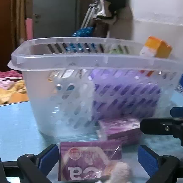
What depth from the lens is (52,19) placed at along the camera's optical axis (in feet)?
7.867

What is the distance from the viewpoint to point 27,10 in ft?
7.284

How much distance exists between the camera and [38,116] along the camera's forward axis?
22.0cm

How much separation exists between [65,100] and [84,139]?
72 mm

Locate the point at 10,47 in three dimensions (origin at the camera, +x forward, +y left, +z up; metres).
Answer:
(2.024, 1.190, 0.675)

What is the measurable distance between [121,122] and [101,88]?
0.059 metres

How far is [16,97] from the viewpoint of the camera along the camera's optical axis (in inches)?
29.13

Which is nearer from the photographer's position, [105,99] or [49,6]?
[105,99]

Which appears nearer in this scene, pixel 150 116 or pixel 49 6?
pixel 150 116

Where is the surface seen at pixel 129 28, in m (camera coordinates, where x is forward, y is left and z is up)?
(1.311, -0.331, 0.581)

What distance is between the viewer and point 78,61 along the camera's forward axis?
0.172 meters

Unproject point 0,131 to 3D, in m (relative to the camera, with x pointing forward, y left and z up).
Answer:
(0.233, 0.160, -0.064)

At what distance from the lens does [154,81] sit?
22.7 cm

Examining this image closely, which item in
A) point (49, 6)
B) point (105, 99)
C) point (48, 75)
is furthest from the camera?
point (49, 6)

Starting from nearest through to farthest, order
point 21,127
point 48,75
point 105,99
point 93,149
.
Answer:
1. point 93,149
2. point 48,75
3. point 105,99
4. point 21,127

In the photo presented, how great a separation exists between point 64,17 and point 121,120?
8.741ft

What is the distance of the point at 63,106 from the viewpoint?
209 millimetres

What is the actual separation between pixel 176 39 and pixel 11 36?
2.090 m

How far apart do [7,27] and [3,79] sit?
130.3 centimetres

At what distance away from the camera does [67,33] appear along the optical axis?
2622 mm

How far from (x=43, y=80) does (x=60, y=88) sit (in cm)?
2.3

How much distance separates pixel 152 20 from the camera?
1041mm

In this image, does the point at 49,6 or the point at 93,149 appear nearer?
the point at 93,149
